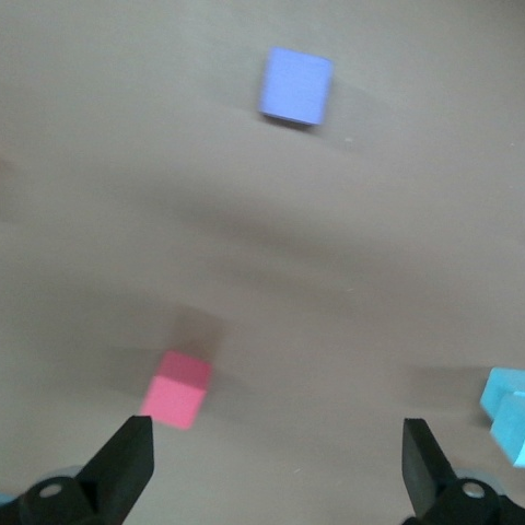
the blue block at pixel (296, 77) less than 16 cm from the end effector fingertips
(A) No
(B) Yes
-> (A)
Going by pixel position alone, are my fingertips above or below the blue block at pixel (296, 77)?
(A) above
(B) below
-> (B)
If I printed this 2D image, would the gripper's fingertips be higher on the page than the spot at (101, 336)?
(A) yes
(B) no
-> (B)
